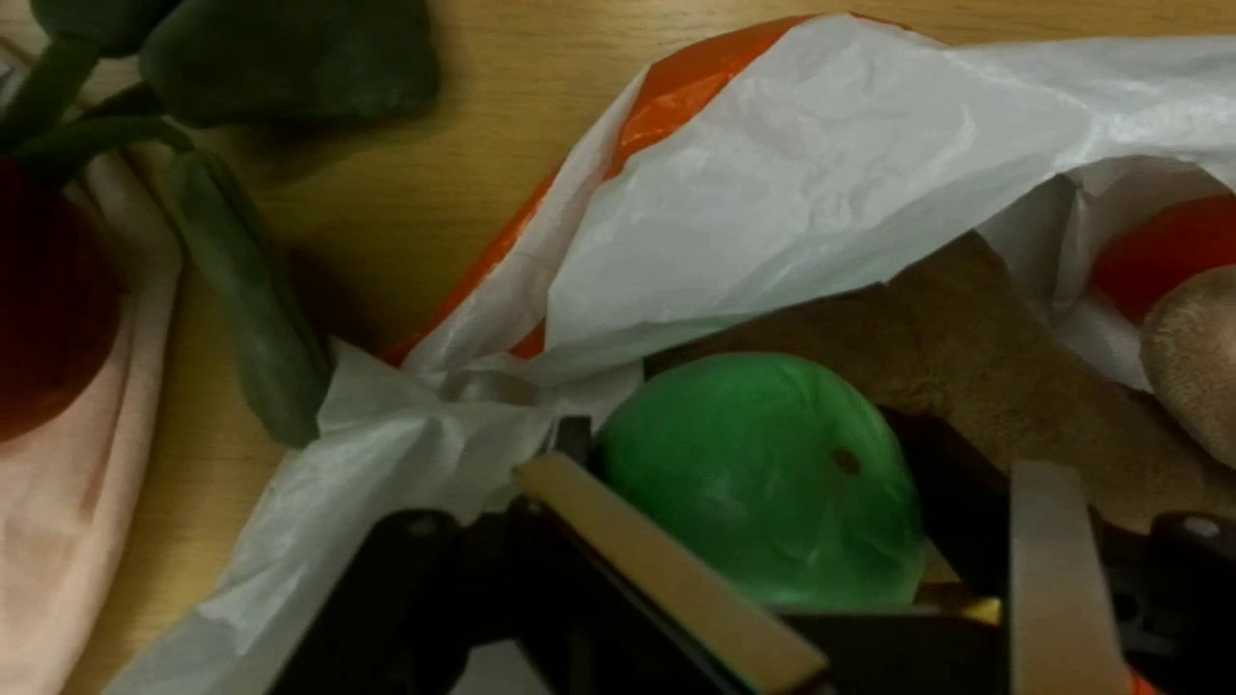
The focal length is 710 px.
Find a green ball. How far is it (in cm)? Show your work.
Position in the image: (748, 450)
Endpoints: (655, 377), (917, 584)
Size in pixels = √((917 - 655)² + (584 - 377)²) = 334 px
True size ≈ 6.3 cm
Distance = focal length · true size / size in pixels = 710 · 6.3 / 334 = 13.4 cm
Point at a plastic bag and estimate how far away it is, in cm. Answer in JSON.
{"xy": [847, 141], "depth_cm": 15.7}
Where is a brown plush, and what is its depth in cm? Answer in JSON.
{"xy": [933, 339], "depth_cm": 18.9}
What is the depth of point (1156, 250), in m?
0.21
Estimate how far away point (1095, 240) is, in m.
0.22
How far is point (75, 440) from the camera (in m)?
0.21
